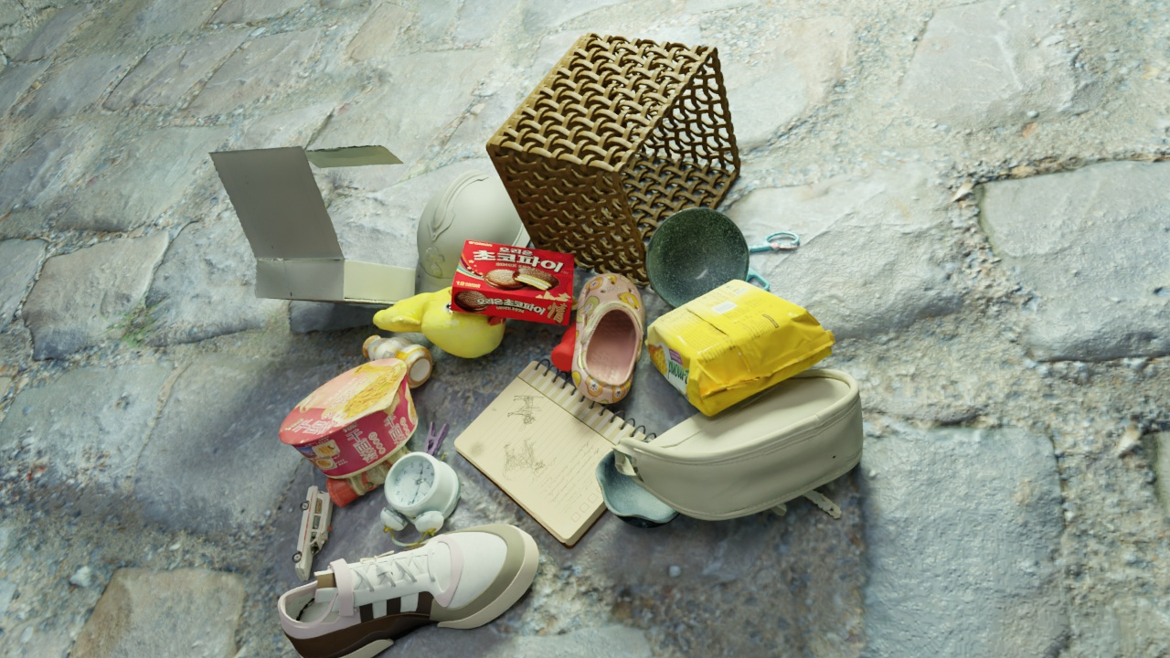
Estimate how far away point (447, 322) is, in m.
1.108
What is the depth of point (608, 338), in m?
1.008
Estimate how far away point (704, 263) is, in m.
1.074
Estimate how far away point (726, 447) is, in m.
0.827
